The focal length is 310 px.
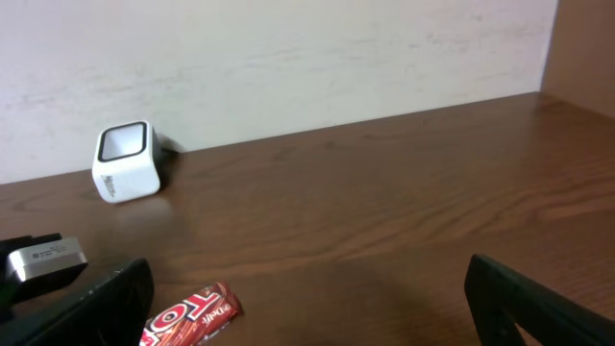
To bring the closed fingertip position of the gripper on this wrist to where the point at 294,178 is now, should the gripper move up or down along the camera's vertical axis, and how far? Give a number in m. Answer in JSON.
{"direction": "up", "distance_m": 0.025}

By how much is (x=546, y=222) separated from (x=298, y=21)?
441 mm

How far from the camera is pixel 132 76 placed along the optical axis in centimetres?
52.2

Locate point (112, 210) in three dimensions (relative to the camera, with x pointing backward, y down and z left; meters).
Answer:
(-0.456, 0.058, 0.283)

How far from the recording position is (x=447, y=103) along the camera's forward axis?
61.5 centimetres

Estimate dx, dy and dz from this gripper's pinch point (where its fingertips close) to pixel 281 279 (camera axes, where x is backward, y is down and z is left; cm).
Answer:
(-21.2, 7.1, 2.3)

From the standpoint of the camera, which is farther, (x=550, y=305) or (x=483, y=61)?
(x=483, y=61)

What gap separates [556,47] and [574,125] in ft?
0.586

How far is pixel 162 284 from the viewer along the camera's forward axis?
319mm

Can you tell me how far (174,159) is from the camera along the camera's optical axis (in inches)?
23.05

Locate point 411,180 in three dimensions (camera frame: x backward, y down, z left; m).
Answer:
(-0.423, 0.012, -0.145)

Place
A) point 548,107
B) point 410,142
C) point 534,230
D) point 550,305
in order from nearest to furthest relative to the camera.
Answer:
point 550,305, point 534,230, point 410,142, point 548,107

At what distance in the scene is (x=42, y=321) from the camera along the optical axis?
0.206 feet

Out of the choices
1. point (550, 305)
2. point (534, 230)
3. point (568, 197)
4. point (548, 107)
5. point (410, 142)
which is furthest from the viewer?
point (548, 107)

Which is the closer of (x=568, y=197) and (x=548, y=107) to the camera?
(x=568, y=197)

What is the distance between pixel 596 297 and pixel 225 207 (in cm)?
39.0

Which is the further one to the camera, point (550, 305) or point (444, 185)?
point (444, 185)

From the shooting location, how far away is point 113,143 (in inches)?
19.23

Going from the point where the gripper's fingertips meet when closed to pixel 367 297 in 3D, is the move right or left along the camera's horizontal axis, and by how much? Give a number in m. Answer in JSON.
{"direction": "right", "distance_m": 0.056}

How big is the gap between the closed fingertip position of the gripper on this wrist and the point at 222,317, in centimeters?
20.0

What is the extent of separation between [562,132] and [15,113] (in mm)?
900

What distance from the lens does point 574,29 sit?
534 millimetres

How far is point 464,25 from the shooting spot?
0.545m

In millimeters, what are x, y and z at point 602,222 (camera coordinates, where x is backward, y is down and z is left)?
(-314, 52, -303)

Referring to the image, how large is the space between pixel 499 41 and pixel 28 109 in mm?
843

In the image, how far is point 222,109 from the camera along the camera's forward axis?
0.567 m
